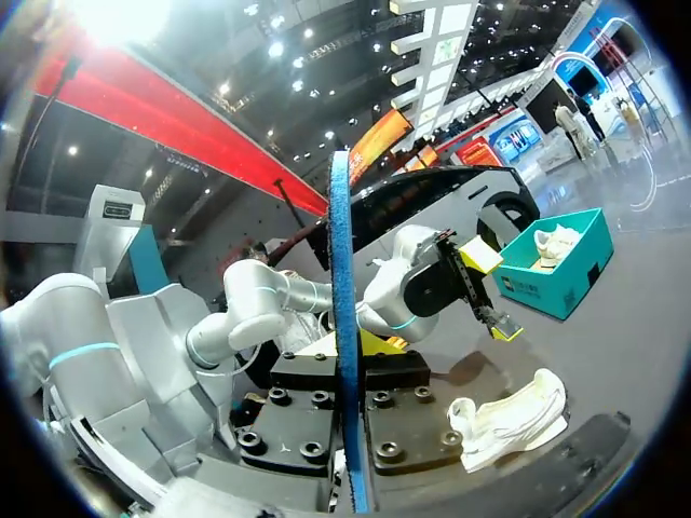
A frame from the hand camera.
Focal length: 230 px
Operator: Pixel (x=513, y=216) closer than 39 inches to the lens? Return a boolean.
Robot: False
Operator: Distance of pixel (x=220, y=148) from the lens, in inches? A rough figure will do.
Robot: Approx. 185 inches
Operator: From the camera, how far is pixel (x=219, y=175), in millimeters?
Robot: Approx. 5569 millimeters
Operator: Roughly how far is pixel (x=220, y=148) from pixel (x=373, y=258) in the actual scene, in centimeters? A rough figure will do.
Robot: Approx. 482 centimeters
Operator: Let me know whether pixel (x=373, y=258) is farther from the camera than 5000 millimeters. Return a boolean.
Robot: False
